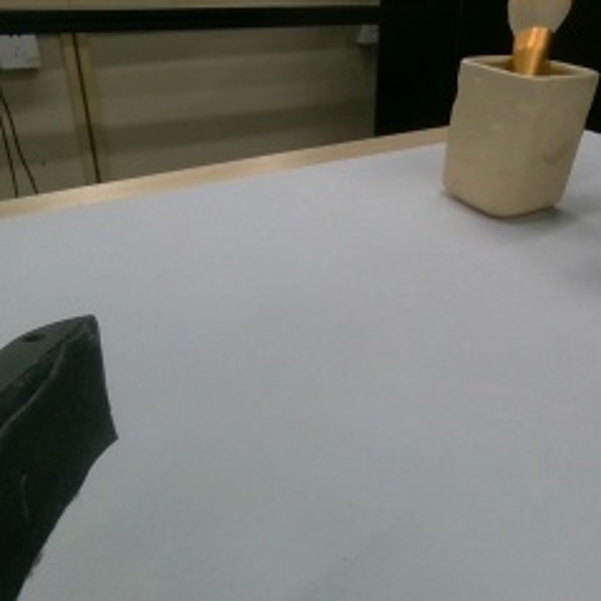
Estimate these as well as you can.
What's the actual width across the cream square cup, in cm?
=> 9.7 centimetres.
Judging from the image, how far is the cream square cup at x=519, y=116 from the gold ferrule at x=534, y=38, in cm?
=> 6.5 centimetres.
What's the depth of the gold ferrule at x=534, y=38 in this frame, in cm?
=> 39.7 centimetres.
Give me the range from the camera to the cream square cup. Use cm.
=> 38.5 centimetres.
